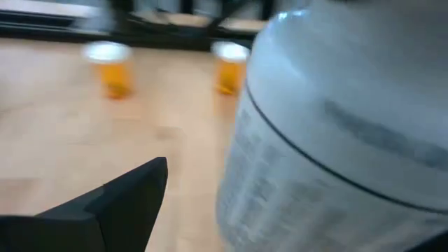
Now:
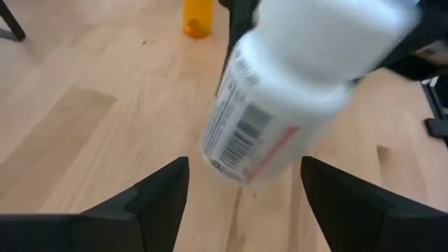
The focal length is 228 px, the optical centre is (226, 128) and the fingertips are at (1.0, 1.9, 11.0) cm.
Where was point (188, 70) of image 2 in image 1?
[112, 131]
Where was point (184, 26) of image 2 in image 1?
[104, 91]
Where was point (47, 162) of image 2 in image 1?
out of view
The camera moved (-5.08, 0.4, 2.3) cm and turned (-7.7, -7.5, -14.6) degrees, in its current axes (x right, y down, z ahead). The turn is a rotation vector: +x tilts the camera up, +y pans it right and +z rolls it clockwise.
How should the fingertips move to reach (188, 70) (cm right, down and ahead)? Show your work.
In image 1: (112, 131)
Lens distortion: small
With the camera's turn undone = (112, 131) rotated by (7.7, 7.5, 14.6) degrees = (152, 77)
Disparity in x = 152 - 188 = -36 px
Pixels from centre = 152 - 226 = -74 px
Depth = (focal length · move right - pixels from centre · move ahead) / disparity = (228 · (-5.08) - (-74) · 2.3) / (-36) = (-1158.24 - (-170.2)) / (-36) = -988.04 / (-36) = 27.4 cm
Right of the camera = (x - centre x) · depth / focal length = (188 - 226) · 27.4 / 228 = -4.6 cm
Down from the camera = (y - centre y) · depth / focal length = (70 - 128) · 27.4 / 228 = -7.0 cm
Offset = (right, down, depth) - fingertips = (-4.6, -7.0, 27.4) - (1.0, 1.9, 11.0) = (-5.6, -8.9, 16.4) cm
Between the fingers? no
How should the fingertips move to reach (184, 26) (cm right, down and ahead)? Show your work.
In image 1: (104, 91)
Lens distortion: small
With the camera's turn undone = (104, 91) rotated by (7.7, 7.5, 14.6) degrees = (152, 36)
Disparity in x = 152 - 184 = -32 px
Pixels from centre = 152 - 226 = -74 px
Depth = (focal length · move right - pixels from centre · move ahead) / disparity = (228 · (-5.08) - (-74) · 2.3) / (-32) = (-1158.24 - (-170.2)) / (-32) = -988.04 / (-32) = 30.9 cm
Right of the camera = (x - centre x) · depth / focal length = (184 - 226) · 30.9 / 228 = -5.7 cm
Down from the camera = (y - centre y) · depth / focal length = (26 - 128) · 30.9 / 228 = -13.8 cm
Offset = (right, down, depth) - fingertips = (-5.7, -13.8, 30.9) - (1.0, 1.9, 11.0) = (-6.7, -15.7, 19.9) cm
Between the fingers? no
